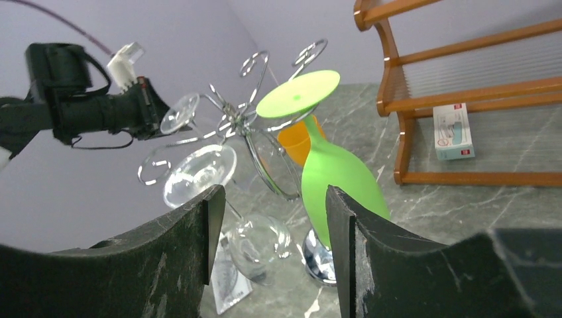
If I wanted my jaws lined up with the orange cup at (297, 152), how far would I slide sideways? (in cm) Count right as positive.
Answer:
+2.6
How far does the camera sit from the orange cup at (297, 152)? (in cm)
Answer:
51.4
